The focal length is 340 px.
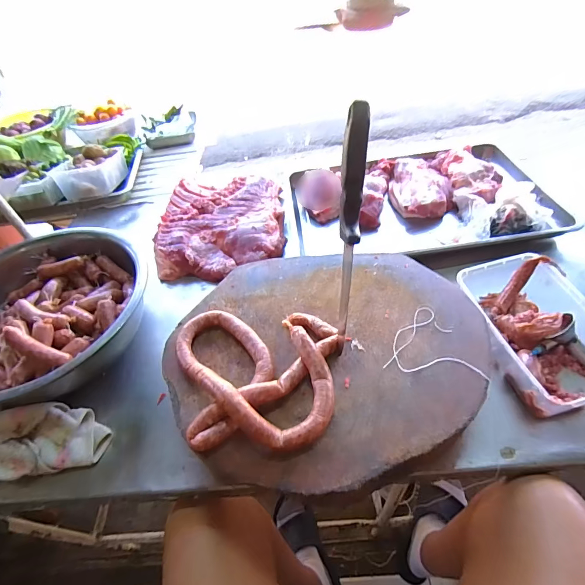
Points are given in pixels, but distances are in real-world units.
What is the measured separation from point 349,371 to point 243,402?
15.4 cm

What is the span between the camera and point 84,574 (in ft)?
3.400

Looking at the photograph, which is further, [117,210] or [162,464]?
[117,210]

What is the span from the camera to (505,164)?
2.881ft

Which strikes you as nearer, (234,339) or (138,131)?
(234,339)

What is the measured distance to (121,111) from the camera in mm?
1257

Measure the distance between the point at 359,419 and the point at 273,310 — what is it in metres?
0.218

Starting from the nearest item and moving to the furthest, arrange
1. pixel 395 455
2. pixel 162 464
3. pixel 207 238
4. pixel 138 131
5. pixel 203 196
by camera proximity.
1. pixel 395 455
2. pixel 162 464
3. pixel 207 238
4. pixel 203 196
5. pixel 138 131

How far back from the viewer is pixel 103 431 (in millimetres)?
530

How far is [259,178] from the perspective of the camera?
0.881 m

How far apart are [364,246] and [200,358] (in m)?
0.467

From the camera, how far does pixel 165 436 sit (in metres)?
0.531

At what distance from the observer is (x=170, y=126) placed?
1.217 meters

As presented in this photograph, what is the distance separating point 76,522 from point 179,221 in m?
1.140

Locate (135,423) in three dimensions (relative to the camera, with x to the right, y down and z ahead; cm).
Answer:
(-25.4, 21.3, 54.9)

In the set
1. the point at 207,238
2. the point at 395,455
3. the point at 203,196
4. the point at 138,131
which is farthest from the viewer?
the point at 138,131

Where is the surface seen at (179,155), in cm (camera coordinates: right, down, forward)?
(-41.8, -50.6, 125.4)

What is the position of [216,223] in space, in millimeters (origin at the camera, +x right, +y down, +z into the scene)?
(-177, -161, 793)

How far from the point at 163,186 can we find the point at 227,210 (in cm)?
36.3

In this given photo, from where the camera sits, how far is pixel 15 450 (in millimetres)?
492

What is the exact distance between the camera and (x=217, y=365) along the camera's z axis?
0.494 meters

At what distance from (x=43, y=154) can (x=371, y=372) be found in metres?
1.223

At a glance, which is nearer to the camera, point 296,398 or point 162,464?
point 296,398
